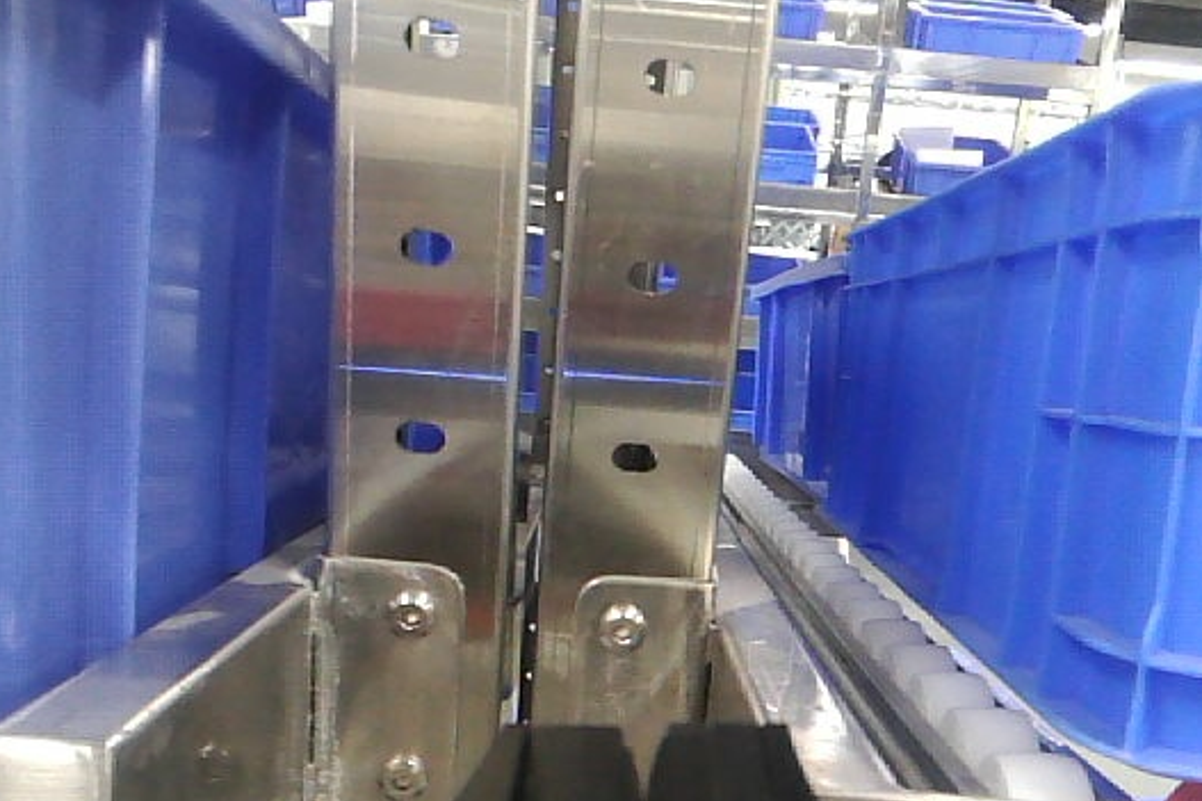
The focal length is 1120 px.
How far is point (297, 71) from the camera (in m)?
0.335
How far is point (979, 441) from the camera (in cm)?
38.5
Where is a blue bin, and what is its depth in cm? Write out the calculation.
Location: (1109, 457)
Edge pixels: (1103, 117), (1103, 749)
Size in pixels = 749 - 117 = 632 px
Actual size: about 15.6 cm
Distance = focal length * actual size / size in pixels = 1120 * 15.6 / 632 = 27.6 cm
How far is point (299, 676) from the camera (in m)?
0.312
